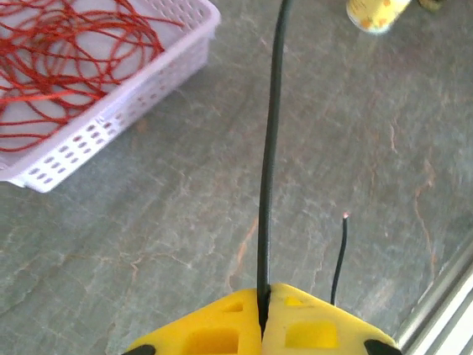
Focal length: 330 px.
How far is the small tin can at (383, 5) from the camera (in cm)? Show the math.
Actual size ≈ 8.3 cm
Edge pixels: (346, 5), (407, 5)
Apparent size = 407 − 346 = 61 px
Distance = focal length × actual size / apparent size = 330 × 8.3 / 61 = 44.9 cm
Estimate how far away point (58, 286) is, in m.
0.306
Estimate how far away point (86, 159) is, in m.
0.338
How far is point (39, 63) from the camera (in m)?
0.363
